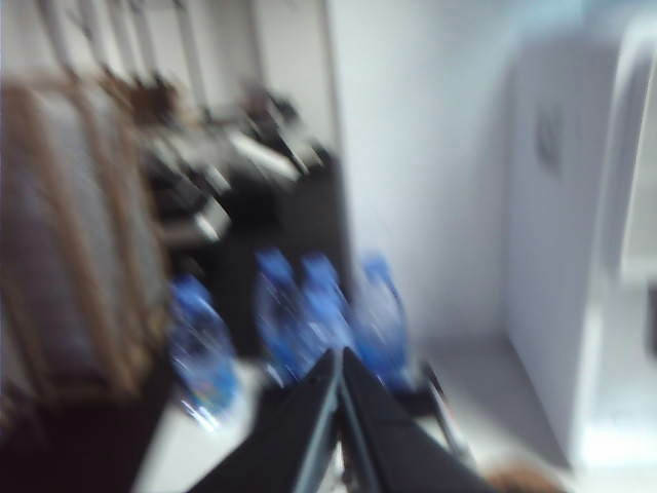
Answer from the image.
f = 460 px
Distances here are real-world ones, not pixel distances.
How far is the spot at (x=612, y=413) located from the spot at (x=284, y=45)? 359 centimetres
If you measured straight from the spot at (x=614, y=91) to the spot at (x=536, y=180) with a ruler, what would you get? 18 centimetres
How much further from the camera does the spot at (x=284, y=45) appear to be than the spot at (x=180, y=401)? 292 centimetres
What's the camera's distance to the spot at (x=612, y=413)? 49 centimetres
Estimate depth: the spot at (x=536, y=180). 52 centimetres
the spot at (x=614, y=91) further from lens than the spot at (x=436, y=117)
Yes or no? no
